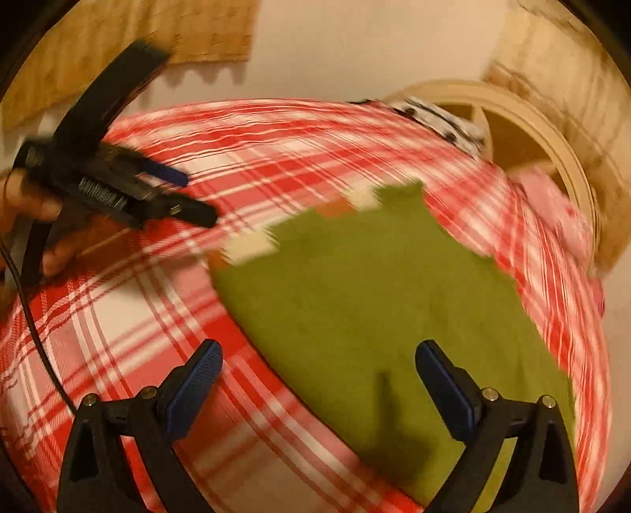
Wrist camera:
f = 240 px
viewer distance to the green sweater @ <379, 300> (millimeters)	176
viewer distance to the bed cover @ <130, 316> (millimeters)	127
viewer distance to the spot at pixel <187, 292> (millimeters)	153
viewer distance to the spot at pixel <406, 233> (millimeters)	232
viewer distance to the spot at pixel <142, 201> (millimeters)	92
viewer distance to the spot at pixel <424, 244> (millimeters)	234
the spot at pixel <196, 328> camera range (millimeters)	138
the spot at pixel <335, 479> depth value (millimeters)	98
